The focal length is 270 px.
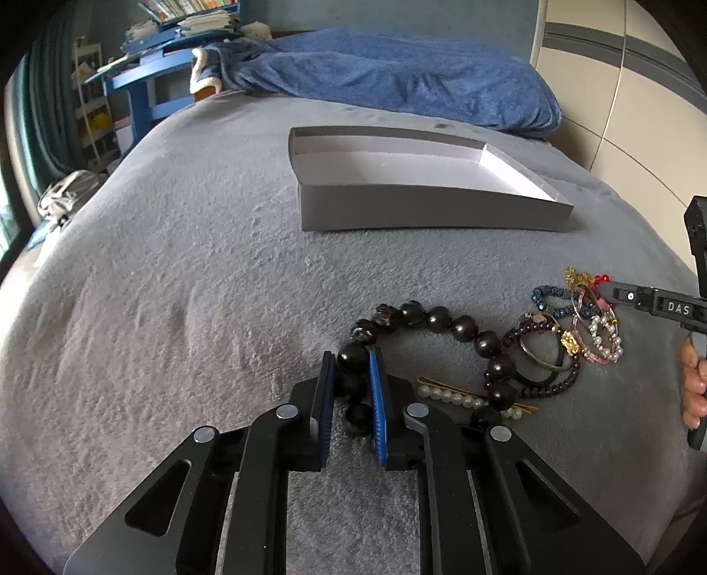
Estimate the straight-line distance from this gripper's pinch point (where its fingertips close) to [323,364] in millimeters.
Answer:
27

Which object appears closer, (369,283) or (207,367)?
(207,367)

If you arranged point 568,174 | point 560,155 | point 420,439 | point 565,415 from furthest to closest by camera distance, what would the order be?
point 560,155
point 568,174
point 565,415
point 420,439

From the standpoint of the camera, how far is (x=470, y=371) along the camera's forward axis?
0.12 metres

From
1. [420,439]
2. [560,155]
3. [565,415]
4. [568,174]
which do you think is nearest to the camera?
[420,439]

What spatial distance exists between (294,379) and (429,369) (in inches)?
2.52

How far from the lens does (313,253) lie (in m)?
0.17

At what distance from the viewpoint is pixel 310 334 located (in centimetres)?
13.4

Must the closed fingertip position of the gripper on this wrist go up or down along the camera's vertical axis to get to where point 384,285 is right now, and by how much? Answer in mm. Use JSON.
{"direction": "up", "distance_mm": 39}

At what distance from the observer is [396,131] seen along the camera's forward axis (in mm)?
312

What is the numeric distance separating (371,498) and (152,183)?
1.132ft

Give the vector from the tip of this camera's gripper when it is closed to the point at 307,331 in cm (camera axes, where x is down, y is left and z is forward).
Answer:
(-1.5, 2.3, 0.4)

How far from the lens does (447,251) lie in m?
0.19

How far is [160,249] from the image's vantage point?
16.4 cm

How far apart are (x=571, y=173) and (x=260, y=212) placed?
791 mm

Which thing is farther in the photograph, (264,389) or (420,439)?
(264,389)

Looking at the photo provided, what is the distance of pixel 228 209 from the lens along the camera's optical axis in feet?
0.67

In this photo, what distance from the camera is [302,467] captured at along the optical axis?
0.06 m

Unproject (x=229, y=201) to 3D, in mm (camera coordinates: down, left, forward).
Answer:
(-81, 110, 216)

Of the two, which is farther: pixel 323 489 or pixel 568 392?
pixel 568 392

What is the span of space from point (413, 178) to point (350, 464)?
0.27 metres

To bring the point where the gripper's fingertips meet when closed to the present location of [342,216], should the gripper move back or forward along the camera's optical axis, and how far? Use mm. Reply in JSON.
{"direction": "forward", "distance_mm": 50}

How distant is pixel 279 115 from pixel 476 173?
0.42 metres

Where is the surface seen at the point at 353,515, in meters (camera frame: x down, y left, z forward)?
(0.083, 0.000, 0.077)

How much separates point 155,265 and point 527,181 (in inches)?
16.15

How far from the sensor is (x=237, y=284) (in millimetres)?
152

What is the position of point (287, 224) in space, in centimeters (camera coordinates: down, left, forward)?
(-5.0, 4.9, 19.6)
